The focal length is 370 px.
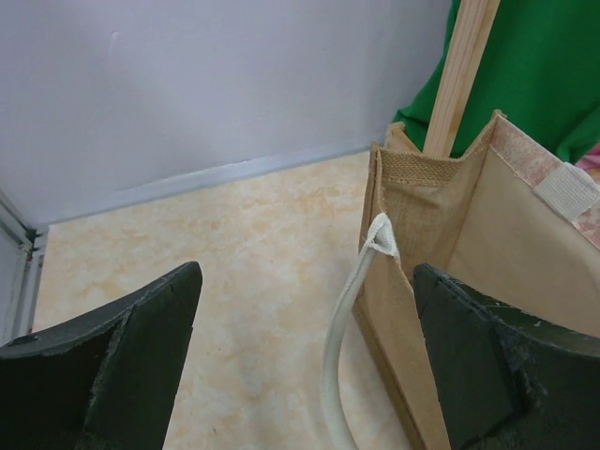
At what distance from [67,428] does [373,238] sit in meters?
0.201

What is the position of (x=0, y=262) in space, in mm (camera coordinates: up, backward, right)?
(-58, -558, -469)

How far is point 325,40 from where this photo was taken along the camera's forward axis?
22.35 inches

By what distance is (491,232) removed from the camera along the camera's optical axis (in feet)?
1.189

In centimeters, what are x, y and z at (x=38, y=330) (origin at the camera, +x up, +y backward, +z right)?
(-13.7, -47.4, -34.8)

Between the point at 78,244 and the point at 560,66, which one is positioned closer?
the point at 560,66

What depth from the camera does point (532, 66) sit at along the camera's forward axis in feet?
1.580

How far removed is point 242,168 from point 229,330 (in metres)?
0.313

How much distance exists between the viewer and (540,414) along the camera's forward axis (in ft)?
0.225

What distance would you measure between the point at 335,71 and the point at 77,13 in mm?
369

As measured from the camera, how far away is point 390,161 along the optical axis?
0.299 metres

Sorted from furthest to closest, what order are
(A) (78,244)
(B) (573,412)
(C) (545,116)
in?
(A) (78,244) > (C) (545,116) > (B) (573,412)

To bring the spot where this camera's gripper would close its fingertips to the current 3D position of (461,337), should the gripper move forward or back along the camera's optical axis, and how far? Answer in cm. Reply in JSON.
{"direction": "back", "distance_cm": 4.7}

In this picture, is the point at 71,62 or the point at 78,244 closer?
the point at 71,62

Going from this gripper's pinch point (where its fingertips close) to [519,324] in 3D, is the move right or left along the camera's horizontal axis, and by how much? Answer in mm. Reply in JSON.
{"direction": "right", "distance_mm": 48}

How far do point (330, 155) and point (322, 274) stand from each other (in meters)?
0.271

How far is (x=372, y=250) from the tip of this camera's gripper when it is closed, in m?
0.106

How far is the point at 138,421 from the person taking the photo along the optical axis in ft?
0.312

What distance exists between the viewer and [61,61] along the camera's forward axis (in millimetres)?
474

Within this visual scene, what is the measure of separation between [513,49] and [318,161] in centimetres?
34.2

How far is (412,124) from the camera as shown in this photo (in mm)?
650

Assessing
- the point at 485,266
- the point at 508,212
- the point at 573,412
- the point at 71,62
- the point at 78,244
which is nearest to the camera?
the point at 573,412

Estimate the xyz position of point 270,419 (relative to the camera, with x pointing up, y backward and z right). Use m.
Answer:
(-0.213, -0.400, -0.038)

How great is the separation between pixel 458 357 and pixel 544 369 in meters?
0.039

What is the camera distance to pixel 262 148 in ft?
2.208

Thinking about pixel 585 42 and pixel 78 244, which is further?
pixel 78 244

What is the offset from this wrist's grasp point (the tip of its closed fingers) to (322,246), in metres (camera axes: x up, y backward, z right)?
(-0.012, -0.404, 0.026)
